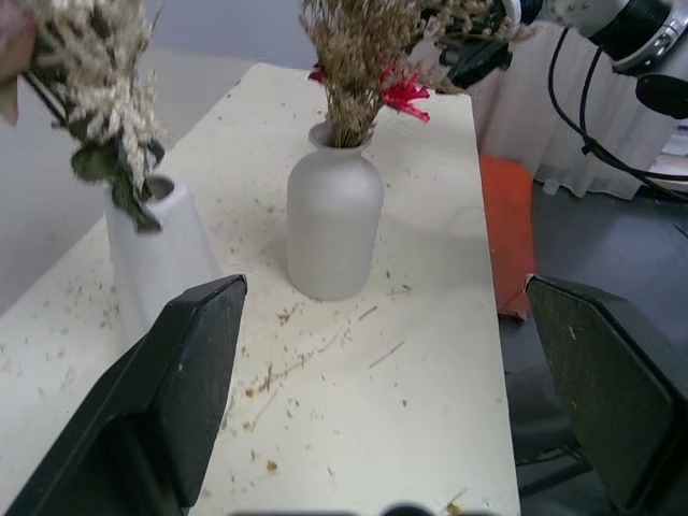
**Question:** distance the spot at (173, 270) and the spot at (28, 299)
(Unit: inches)
**Answer:** 7.5 in

**Question:** What's the depth of the spot at (173, 270) in this frame? (Unit: inches)
**Answer:** 9.0 in

**Question:** Of the two, the spot at (128, 376) and the spot at (373, 389), which is closest to the camera?
**Answer:** The spot at (128, 376)

**Question:** What's the z-distance of the spot at (588, 333) from the camera? (Unit: inches)
**Answer:** 3.0 in

**Question:** Please give distance of the spot at (648, 475) from the spot at (128, 376). (Unit: inches)
**Answer:** 3.2 in

